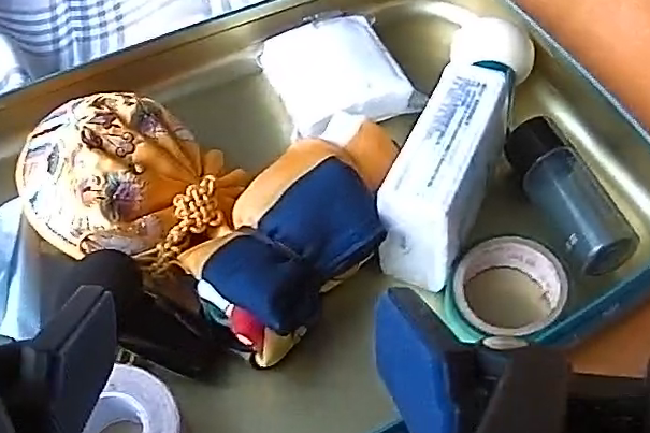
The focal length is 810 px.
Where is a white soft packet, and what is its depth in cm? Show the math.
Pixel: (334, 61)
Edge pixels: (278, 97), (392, 57)
Size in pixels = sqrt((392 - 278)^2 + (97 - 57)^2) = 121 px
Real size ≈ 5.5 cm
Distance = focal length * real size / size in pixels = 810 * 5.5 / 121 = 36.8 cm
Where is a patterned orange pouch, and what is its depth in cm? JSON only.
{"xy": [110, 170], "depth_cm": 29.7}
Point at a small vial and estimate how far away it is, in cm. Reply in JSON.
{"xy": [573, 207], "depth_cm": 29.2}
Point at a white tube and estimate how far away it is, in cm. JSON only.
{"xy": [447, 170], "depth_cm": 27.9}
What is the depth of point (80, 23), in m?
0.47
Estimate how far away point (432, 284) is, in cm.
29.7
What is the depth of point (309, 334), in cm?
29.6
